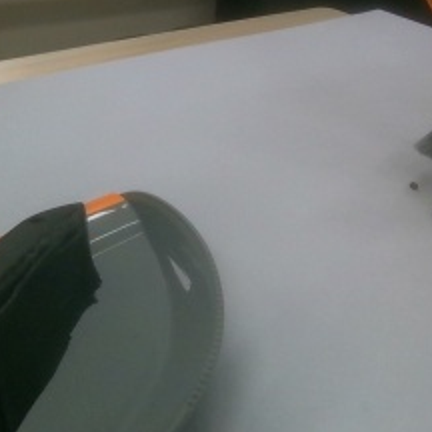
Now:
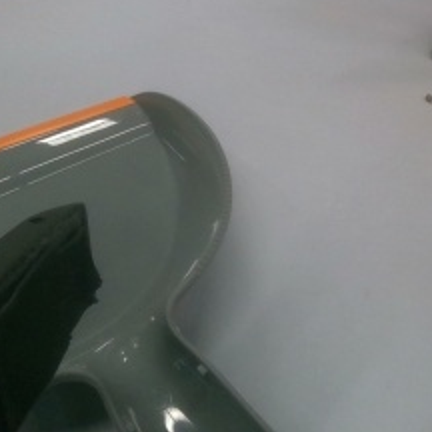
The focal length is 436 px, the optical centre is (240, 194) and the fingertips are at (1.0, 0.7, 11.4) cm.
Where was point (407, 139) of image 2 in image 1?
[394, 229]
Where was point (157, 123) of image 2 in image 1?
[145, 221]
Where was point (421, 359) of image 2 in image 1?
out of view
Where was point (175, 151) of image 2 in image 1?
[163, 252]
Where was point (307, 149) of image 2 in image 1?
[295, 244]
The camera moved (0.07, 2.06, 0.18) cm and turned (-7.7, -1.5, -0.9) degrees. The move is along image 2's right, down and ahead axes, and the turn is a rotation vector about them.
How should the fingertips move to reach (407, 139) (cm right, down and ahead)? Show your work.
Same point in image 1: (394, 229)
Lens distortion: small
Without the rotation = (394, 229) rotated by (7.7, 1.5, 0.9) degrees = (407, 173)
Disparity in y = 173 − 139 = 34 px
Pixels from centre = 173 − 194 = -21 px
Depth = (focal length × move down − pixels from centre × move ahead) ÷ disparity = (436 × 2.06 − (-21) × 0.18) ÷ 34 = (898.16 − (-3.78)) ÷ 34 = 901.94 ÷ 34 = 26.5 cm
Right of the camera = (x − centre x) × depth ÷ focal length = (407 − 240) × 26.5 ÷ 436 = 10.2 cm
Down from the camera = (y − centre y) × depth ÷ focal length = (139 − 194) × 26.5 ÷ 436 = -3.3 cm
From the fingertips = (right, down, depth) − fingertips = (10.2, -3.3, 26.5) − (1.0, 0.7, 11.4) = (9.2, -4.0, 15.1) cm
Would the fingertips close on that exact spot? no
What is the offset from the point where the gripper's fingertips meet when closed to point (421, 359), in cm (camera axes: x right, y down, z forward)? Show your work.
Same point in image 1: out of view, so can't triangulate
Depth by eye ≈ 16.3 cm
Right of the camera = (x − centre x) × depth ÷ focal length = (421 − 240) × 16.3 ÷ 436 = 6.8 cm
Down from the camera = (y − centre y) × depth ÷ focal length = (359 − 194) × 16.3 ÷ 436 = 6.2 cm
From the fingertips = (right, down, depth) − fingertips = (6.8, 6.2, 16.3) − (1.0, 0.7, 11.4) = (5.8, 5.5, 4.9) cm
Would the fingertips close on that exact spot? no
